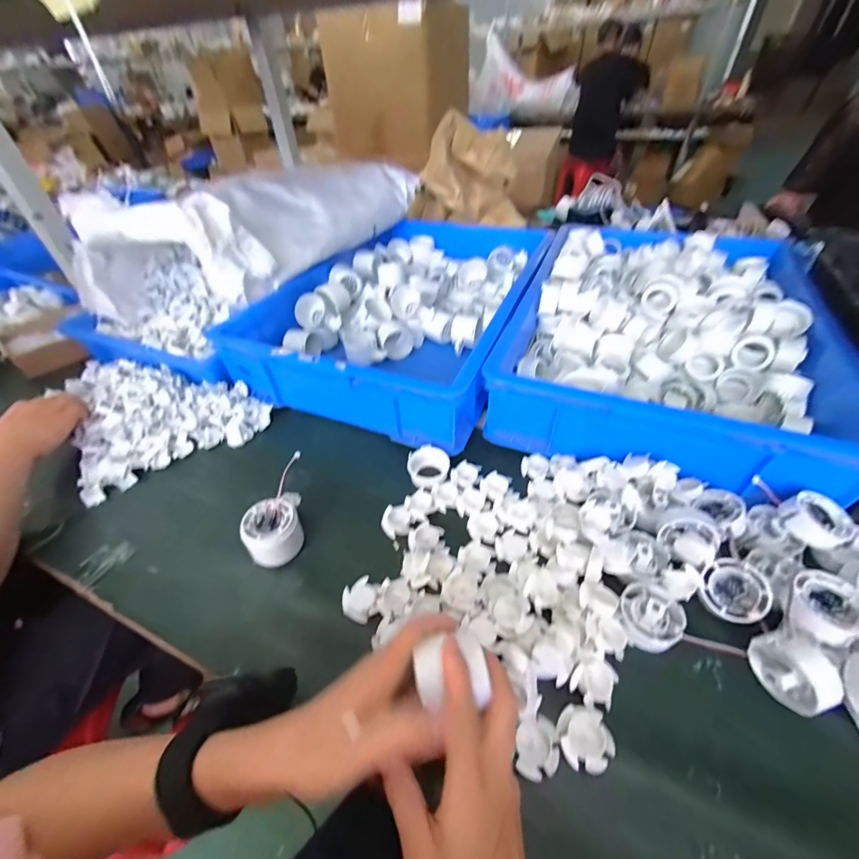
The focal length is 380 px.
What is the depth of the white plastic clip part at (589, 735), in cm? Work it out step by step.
Opposite edges: (592, 706), (592, 775)
Actual size ~ 5.5 cm
Size in the image = 775 - 706 = 69 px
Distance from the camera = focal length * actual size / size in the image = 380 * 5.5 / 69 = 30.3 cm
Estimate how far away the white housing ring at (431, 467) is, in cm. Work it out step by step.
Opposite edges: (406, 466), (450, 466)
Actual size ~ 5.8 cm
Size in the image = 450 - 406 = 44 px
Distance from the camera = focal length * actual size / size in the image = 380 * 5.8 / 44 = 50.1 cm
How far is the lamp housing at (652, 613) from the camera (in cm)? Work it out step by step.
Opposite edges: (652, 585), (652, 653)
Actual size ~ 6.4 cm
Size in the image = 653 - 585 = 68 px
Distance from the camera = focal length * actual size / size in the image = 380 * 6.4 / 68 = 35.8 cm
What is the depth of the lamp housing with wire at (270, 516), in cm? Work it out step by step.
Opposite edges: (297, 451), (264, 568)
Actual size ~ 14.3 cm
Size in the image = sqrt((297 - 264)**2 + (568 - 451)**2) = 122 px
Distance from the camera = focal length * actual size / size in the image = 380 * 14.3 / 122 = 44.5 cm
